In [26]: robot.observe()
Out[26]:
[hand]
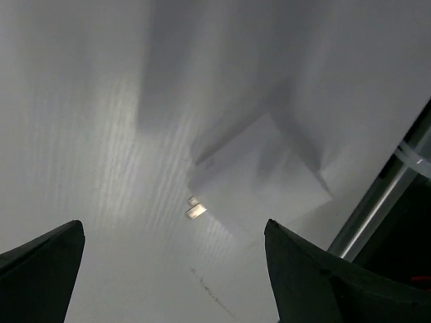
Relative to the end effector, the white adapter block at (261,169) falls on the right.
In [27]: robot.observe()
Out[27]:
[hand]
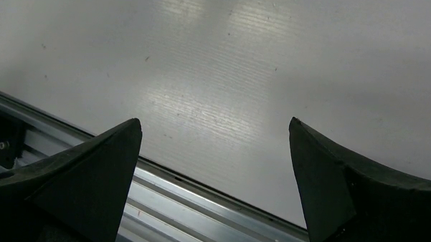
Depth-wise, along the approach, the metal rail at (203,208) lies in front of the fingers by fourteen millimetres.
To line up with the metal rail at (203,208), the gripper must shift left.
